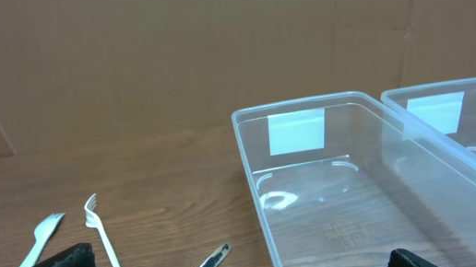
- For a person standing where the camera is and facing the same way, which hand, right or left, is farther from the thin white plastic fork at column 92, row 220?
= right
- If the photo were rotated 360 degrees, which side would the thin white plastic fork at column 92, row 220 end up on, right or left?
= left
